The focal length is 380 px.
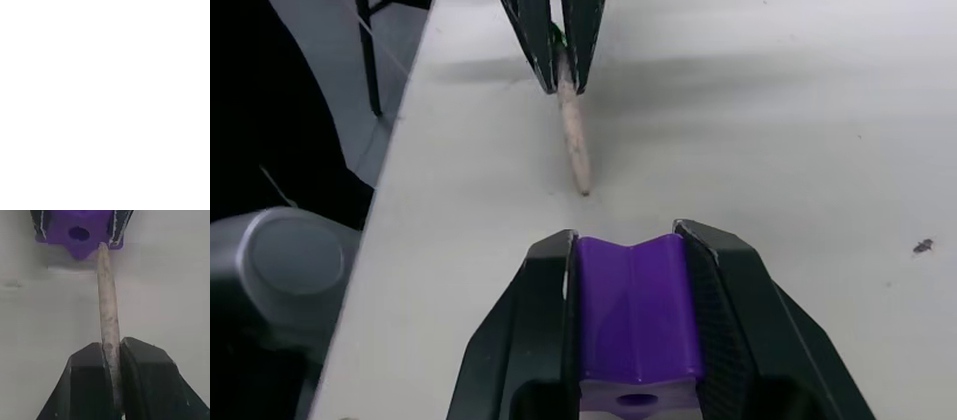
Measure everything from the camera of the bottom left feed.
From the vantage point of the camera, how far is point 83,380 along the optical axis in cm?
7.4

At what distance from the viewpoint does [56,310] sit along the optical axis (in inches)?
5.56

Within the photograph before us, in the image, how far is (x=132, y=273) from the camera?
0.505 feet

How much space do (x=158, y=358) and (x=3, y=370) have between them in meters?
0.07

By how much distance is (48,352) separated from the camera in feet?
0.44

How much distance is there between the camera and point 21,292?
143 mm

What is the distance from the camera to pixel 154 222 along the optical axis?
0.17m

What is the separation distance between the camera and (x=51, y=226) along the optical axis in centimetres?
12.9

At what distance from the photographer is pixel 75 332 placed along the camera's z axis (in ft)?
0.45

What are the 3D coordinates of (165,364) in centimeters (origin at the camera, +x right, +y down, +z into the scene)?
(1.2, 1.0, 7.8)

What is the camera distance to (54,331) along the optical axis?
0.14 meters

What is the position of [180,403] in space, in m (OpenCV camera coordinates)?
(0.014, 0.016, 0.070)

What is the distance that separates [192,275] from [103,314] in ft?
0.20

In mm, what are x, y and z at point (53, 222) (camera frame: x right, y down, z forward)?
(-18, -31, 127)

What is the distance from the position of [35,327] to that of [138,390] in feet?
0.24
